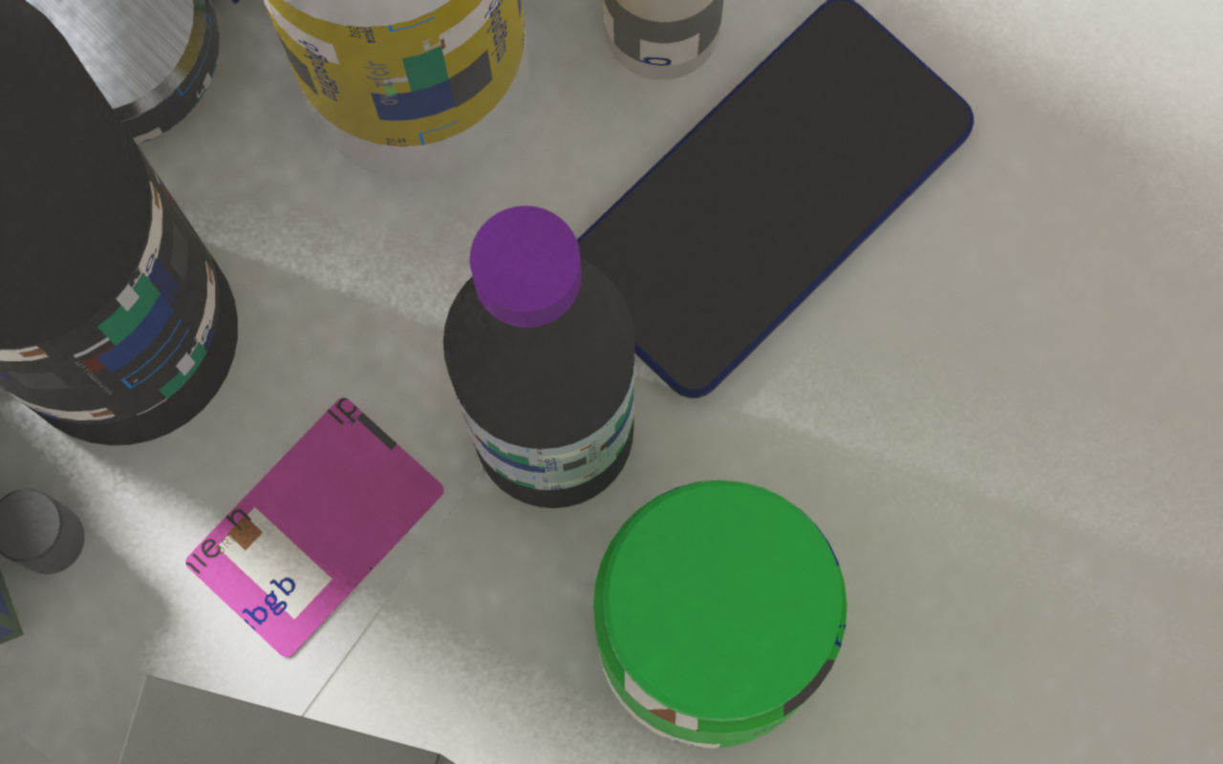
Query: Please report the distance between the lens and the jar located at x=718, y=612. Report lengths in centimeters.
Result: About 68.5 cm.
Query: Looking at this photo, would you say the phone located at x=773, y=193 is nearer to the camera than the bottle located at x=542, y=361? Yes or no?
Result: No.
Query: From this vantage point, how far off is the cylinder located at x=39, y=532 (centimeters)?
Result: About 77.0 cm.
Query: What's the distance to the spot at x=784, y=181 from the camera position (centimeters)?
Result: About 82.4 cm.
